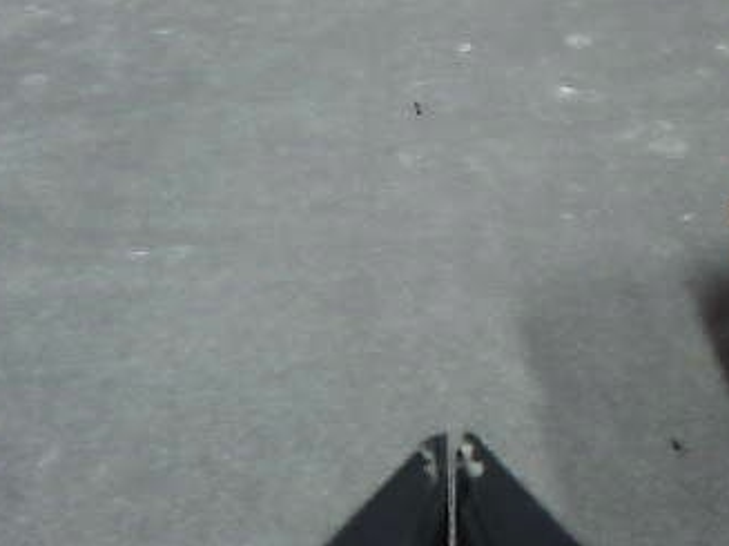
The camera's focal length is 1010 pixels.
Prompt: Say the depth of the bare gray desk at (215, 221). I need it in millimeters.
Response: 428 millimeters

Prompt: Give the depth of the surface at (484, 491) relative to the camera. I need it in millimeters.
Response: 112 millimeters

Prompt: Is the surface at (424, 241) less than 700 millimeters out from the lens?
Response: Yes

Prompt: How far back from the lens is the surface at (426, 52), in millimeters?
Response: 566 millimeters

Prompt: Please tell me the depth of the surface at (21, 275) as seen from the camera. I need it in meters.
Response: 0.404 meters

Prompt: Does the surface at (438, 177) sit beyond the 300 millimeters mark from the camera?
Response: Yes

